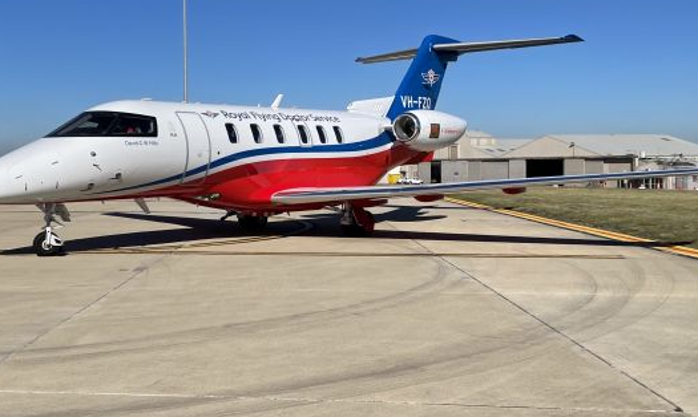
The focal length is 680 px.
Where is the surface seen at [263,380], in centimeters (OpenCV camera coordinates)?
(-65, 132, 521)

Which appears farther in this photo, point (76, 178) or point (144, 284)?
point (76, 178)

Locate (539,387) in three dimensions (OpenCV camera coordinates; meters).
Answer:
(1.43, 1.34, 5.15)

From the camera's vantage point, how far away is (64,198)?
1169 cm

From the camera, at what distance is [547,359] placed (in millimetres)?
5865

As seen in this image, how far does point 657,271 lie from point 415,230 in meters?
7.68

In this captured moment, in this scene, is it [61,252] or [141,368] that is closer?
[141,368]

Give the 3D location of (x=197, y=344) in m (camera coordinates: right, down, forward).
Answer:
(-1.40, 1.25, 6.23)

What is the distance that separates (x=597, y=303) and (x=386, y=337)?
317 cm

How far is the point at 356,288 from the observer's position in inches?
359

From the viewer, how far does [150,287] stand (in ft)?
29.7

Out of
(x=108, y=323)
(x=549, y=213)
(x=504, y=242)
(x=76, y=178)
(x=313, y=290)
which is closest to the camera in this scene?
(x=108, y=323)

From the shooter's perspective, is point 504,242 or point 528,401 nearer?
point 528,401

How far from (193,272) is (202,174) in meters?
4.24

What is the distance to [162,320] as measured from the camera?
717cm

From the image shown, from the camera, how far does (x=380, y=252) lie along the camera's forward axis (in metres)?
12.9

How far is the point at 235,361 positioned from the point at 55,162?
7271 millimetres

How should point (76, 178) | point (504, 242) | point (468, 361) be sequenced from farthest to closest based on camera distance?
1. point (504, 242)
2. point (76, 178)
3. point (468, 361)

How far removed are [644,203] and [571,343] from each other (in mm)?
25630

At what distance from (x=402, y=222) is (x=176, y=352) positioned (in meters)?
14.7

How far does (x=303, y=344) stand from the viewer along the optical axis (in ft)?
20.5

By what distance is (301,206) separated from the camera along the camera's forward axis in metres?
15.8

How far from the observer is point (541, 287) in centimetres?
934
